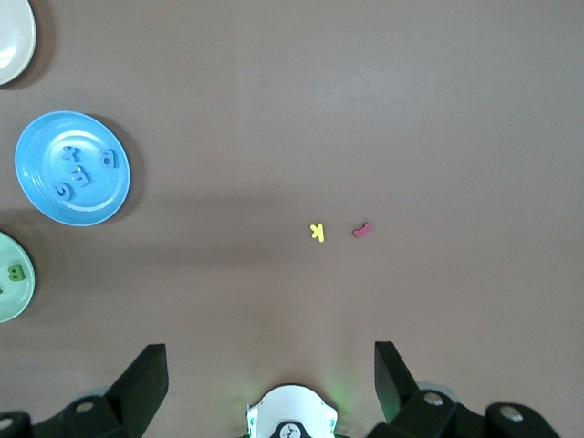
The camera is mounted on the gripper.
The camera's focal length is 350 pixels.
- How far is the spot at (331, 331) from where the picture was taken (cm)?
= 70.0
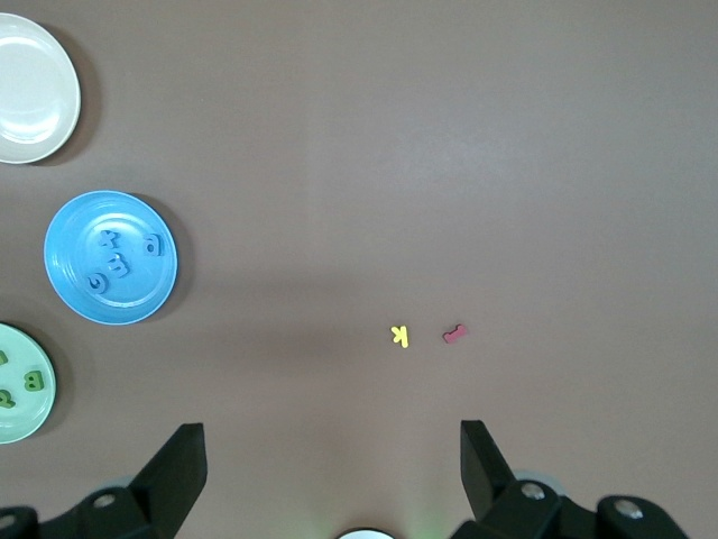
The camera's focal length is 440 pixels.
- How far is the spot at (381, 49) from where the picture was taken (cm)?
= 59.8
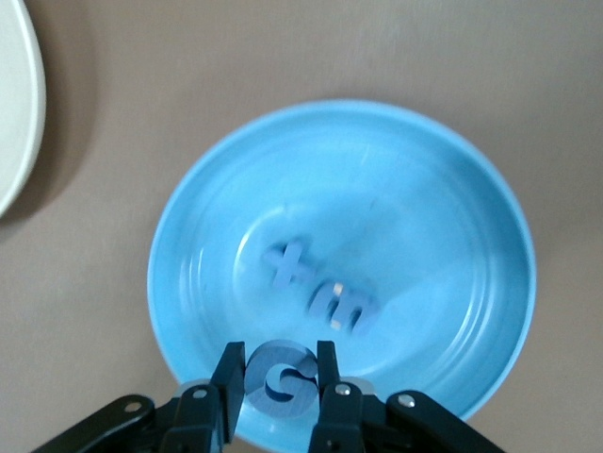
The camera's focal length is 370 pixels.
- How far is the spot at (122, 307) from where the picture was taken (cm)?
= 22.4
